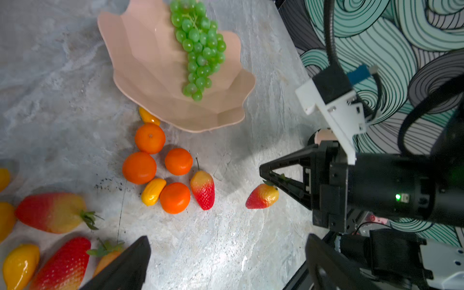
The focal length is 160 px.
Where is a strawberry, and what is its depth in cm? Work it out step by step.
Location: (203, 189)
Edges: (190, 188), (212, 180)
Size in the image = √((212 - 190)² + (188 - 180)²) = 23 px
Physical size ≈ 3.6 cm
Depth = focal length × physical size / size in the image = 160 × 3.6 / 23 = 25.0 cm
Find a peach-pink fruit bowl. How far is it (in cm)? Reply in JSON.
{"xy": [150, 63], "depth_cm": 28.9}
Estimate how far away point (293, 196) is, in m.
0.202
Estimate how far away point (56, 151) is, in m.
0.208
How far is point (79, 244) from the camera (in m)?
0.183
